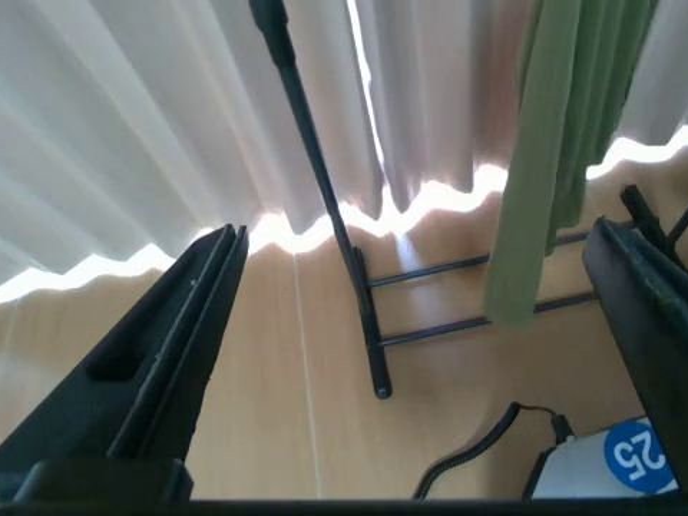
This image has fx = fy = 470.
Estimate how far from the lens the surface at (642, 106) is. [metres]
Roughly 1.018m.
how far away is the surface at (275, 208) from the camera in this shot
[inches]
Roughly 44.6in.
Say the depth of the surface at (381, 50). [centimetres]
Roughly 79.1cm.
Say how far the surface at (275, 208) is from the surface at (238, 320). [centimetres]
Roughly 30.7cm.
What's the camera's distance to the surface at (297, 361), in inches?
Roughly 44.3in.
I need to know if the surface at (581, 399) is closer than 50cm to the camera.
No.
